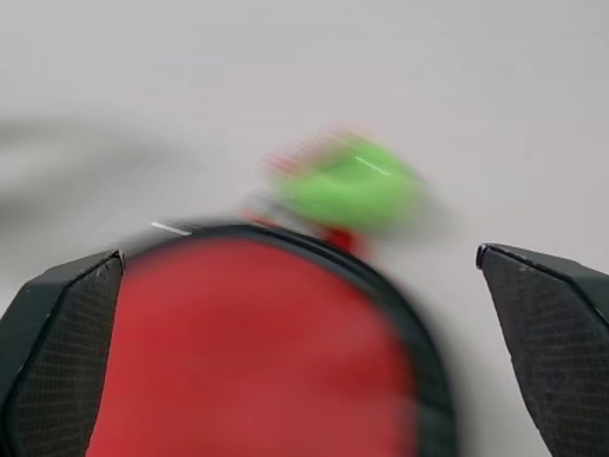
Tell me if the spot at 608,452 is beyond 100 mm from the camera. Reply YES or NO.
NO.
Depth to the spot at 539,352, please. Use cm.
Approximately 8.9 cm.
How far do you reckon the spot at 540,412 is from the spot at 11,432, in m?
Around 0.076 m.
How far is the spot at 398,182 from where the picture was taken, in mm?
245 mm.
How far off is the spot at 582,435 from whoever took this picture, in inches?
It's 3.1 in away.
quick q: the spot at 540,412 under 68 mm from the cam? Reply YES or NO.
NO.
